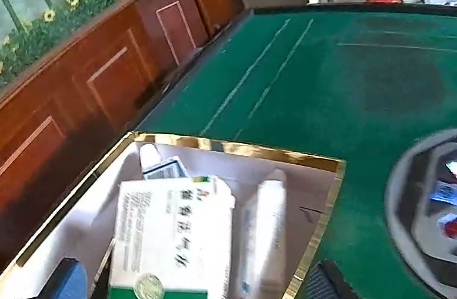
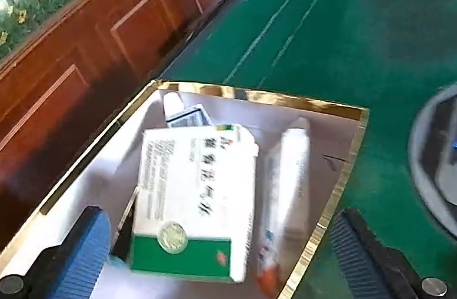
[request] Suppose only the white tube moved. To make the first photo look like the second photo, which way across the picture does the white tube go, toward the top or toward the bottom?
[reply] toward the top
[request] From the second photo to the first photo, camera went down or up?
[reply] up
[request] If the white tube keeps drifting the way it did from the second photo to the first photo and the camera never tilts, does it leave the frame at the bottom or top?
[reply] bottom
